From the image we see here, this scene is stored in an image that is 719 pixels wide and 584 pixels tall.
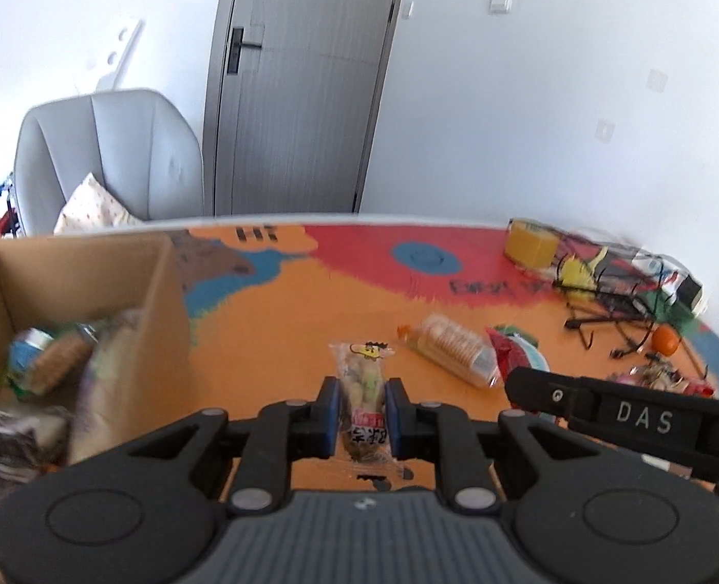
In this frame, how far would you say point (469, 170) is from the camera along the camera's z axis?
1.244 metres

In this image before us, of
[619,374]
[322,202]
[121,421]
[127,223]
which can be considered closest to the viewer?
[121,421]

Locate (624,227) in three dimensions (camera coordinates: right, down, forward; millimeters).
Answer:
(615, -152, 724)

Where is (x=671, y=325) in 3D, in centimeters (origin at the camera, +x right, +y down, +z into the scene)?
(51.6, 5.5, 47.5)

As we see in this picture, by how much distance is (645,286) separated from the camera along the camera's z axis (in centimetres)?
58.2

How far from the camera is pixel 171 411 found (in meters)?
0.170

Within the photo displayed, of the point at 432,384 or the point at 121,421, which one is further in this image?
the point at 432,384

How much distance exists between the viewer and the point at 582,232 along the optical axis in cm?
81.2

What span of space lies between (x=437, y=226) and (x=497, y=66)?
2.745 feet

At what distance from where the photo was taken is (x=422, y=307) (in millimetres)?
389

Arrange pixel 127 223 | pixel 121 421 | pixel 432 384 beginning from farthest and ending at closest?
pixel 127 223 → pixel 432 384 → pixel 121 421

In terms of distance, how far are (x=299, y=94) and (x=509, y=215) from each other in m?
1.210

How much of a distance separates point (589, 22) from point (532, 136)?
39.8 cm

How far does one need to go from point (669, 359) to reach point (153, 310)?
57.0 cm

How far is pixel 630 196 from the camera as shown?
0.697 m

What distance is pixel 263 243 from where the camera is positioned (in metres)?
0.452

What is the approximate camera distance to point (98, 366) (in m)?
0.175

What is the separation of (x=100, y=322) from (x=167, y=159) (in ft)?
2.347

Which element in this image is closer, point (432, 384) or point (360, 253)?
point (432, 384)

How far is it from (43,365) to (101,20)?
1.839 meters

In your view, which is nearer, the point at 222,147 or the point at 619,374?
the point at 619,374

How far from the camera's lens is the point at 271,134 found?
1.751m

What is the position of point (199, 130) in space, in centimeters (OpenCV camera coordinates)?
(-76.2, -76.8, 159.3)
